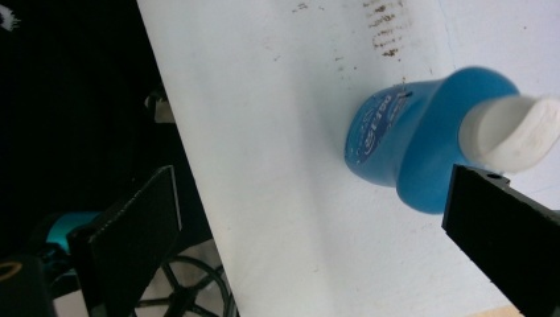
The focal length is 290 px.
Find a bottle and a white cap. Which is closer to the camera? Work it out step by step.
Bottle: pixel (428, 126), depth ≈ 14.7 cm
White cap: pixel (510, 127), depth ≈ 11.3 cm
Compare the depths: 11.3 < 14.7
Closer: white cap
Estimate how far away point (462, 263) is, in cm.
31.9
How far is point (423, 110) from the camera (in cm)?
15.5
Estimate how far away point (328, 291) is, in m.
0.323
